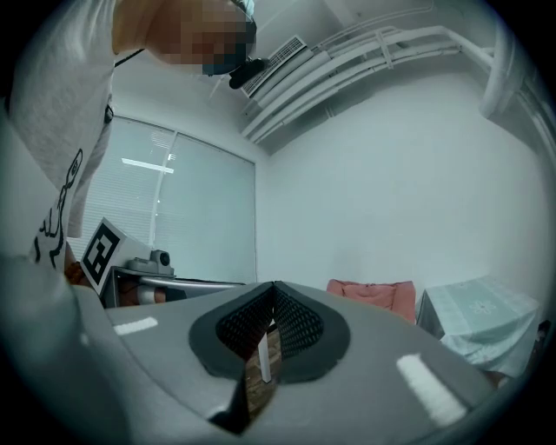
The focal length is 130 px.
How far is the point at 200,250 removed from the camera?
1.209 meters

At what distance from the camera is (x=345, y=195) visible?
1219 millimetres

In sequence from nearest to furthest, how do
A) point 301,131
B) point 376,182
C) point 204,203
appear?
point 376,182 < point 204,203 < point 301,131

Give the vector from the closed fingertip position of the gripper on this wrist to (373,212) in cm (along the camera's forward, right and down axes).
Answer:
(90.4, 89.3, -11.7)

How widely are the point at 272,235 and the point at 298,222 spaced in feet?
1.576

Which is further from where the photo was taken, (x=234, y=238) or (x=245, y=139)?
(x=245, y=139)

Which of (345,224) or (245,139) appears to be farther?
(245,139)

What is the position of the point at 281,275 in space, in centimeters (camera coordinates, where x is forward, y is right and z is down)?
(168.9, 7.3, 75.5)

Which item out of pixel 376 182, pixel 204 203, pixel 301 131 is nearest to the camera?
pixel 376 182

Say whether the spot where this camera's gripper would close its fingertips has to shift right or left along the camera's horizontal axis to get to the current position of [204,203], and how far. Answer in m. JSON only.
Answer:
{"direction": "left", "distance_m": 0.768}

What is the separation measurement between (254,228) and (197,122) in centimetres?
162.8

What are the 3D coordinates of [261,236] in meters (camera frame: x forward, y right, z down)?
(1.789, -0.203, 0.240)

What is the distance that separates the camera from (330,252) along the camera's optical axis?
49.76 inches

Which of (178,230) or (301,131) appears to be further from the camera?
(301,131)

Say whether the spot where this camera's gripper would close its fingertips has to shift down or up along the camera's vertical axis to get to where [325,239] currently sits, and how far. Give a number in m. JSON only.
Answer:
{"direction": "down", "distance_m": 0.158}

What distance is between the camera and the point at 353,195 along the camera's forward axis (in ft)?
3.811

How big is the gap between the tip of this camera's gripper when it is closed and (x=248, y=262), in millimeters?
1608

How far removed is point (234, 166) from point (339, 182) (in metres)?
1.324

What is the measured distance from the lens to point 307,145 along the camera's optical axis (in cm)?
160.6

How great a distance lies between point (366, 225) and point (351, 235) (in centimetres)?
16.5

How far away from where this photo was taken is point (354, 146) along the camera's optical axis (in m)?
1.167

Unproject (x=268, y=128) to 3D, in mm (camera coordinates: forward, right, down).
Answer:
(1654, -110, -1320)

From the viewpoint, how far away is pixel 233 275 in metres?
1.420

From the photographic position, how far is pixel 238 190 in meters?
1.647

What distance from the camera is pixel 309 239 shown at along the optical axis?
1462 millimetres

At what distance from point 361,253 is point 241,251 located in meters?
1.317

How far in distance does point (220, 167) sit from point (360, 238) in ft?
5.729
